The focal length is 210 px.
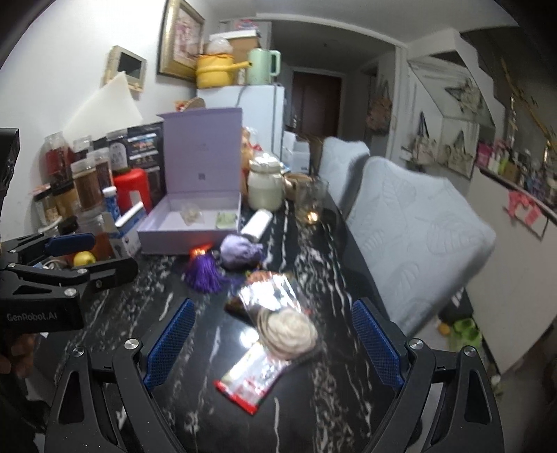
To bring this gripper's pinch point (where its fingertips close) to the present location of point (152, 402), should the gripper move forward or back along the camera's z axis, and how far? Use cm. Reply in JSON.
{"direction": "back", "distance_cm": 8.6}

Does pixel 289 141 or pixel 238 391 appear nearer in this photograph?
pixel 238 391

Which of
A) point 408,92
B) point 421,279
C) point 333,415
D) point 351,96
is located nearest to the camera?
point 333,415

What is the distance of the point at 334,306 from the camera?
330 millimetres

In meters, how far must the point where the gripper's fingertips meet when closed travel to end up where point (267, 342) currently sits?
0.149

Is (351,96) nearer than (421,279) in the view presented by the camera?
No

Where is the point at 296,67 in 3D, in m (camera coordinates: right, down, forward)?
(0.397, -3.048, 2.934)

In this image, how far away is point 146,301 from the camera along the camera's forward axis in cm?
30.7

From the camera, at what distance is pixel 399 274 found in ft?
1.241

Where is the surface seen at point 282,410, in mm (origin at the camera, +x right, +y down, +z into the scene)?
(9, 197, 187)

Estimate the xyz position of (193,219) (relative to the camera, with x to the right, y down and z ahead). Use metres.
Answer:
(-0.215, -0.050, 0.545)

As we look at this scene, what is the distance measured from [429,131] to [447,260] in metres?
2.131

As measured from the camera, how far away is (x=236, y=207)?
618mm

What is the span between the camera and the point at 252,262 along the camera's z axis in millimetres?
402

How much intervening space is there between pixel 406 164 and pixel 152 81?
2161 mm

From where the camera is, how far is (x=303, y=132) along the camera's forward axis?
3.660 meters

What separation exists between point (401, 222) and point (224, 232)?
388 millimetres

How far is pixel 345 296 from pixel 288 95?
3969mm

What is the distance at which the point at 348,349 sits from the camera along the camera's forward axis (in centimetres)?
26.0

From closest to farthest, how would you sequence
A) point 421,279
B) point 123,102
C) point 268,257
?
point 421,279 < point 268,257 < point 123,102

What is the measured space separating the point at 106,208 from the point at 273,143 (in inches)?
39.63

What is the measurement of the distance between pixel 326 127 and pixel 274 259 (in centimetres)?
390.3

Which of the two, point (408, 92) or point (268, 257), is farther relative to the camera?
point (408, 92)

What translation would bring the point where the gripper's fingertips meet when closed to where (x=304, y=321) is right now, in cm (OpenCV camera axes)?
(3.9, 7.3, 13.7)

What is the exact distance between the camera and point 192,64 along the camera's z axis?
870mm

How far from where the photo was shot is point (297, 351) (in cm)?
23.5

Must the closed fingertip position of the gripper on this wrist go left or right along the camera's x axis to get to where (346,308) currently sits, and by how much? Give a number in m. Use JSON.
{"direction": "right", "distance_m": 0.119}
